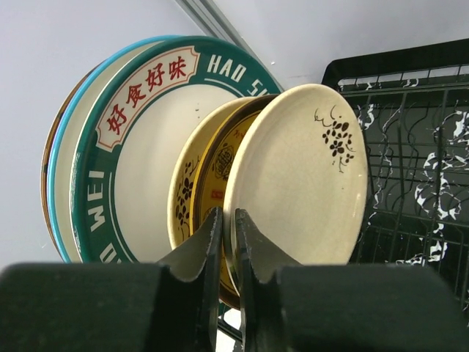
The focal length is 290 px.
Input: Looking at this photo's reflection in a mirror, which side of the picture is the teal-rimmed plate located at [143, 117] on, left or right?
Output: right
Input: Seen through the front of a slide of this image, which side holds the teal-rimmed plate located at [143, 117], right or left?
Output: left
